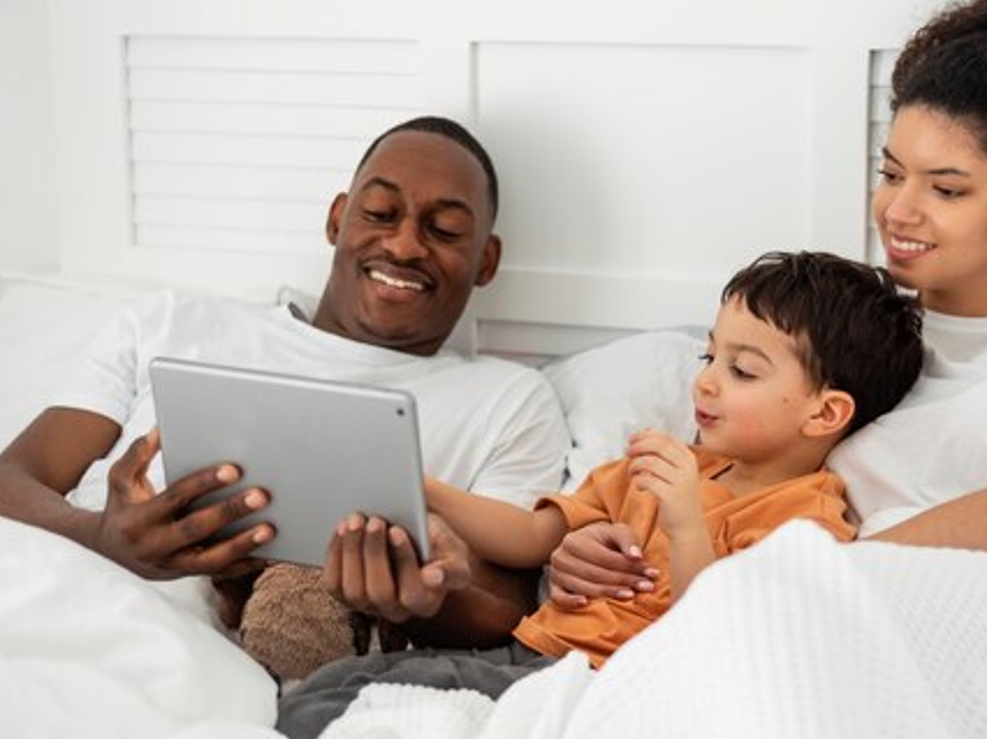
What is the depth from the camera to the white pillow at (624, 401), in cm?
216.4
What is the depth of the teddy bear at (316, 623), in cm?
187.2
